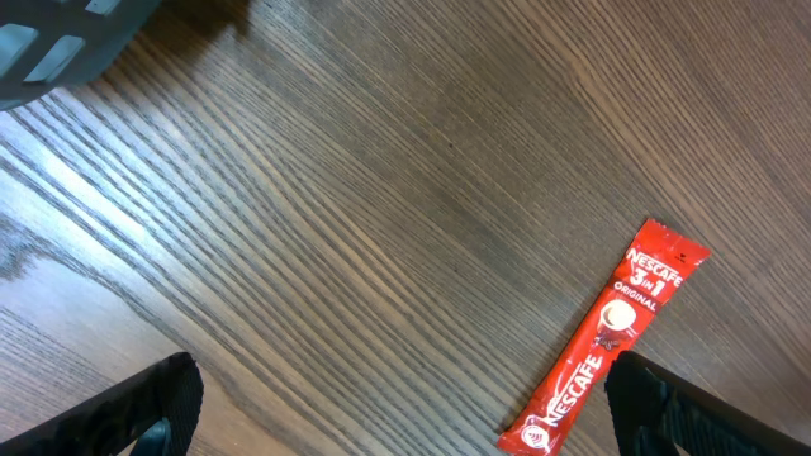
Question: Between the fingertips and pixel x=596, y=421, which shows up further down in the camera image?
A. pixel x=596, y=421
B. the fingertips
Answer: A

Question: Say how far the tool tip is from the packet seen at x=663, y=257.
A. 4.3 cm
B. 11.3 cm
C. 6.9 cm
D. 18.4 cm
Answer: D

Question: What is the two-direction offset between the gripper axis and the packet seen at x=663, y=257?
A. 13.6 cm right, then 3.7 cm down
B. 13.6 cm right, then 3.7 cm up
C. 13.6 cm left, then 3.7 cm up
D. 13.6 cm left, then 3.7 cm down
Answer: A

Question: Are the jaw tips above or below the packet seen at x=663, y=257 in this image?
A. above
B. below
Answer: B

